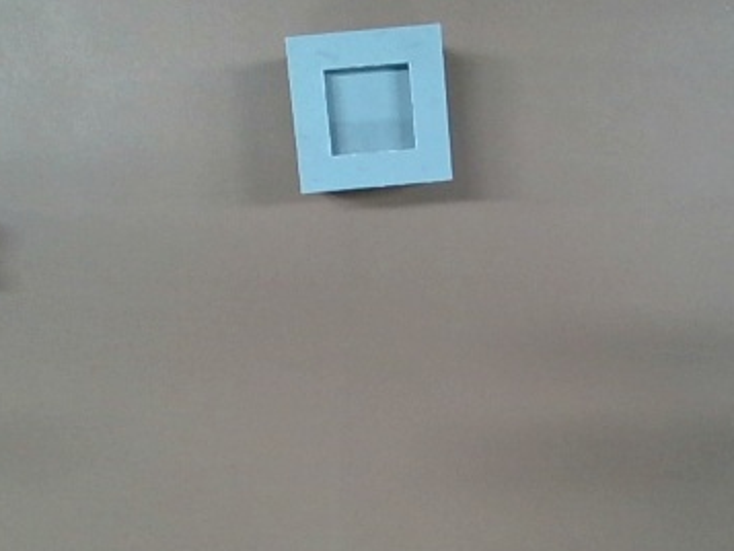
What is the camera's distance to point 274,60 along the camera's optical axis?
21.30 inches

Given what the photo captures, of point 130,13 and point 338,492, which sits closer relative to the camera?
point 130,13

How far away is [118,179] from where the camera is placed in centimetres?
55.5

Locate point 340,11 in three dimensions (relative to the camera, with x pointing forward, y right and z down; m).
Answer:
(0.535, -0.017, -0.177)

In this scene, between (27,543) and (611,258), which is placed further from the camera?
(27,543)

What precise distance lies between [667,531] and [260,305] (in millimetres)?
348

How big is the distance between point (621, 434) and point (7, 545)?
0.47 meters

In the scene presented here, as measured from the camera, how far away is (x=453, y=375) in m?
0.57

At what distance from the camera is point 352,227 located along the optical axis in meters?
0.56

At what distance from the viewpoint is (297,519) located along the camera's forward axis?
0.59 metres

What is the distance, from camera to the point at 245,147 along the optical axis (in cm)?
55.0

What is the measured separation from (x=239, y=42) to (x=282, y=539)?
14.12 inches

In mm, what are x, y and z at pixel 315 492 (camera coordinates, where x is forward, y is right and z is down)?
(584, -38, 161)

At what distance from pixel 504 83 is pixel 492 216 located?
91 mm

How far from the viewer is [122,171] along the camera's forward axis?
554 millimetres

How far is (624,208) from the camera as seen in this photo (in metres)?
0.55

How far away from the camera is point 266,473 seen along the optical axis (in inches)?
22.95

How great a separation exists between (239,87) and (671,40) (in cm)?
29.5

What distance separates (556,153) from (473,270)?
0.10 meters

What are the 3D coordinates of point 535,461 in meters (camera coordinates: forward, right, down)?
(0.577, 0.125, 0.138)
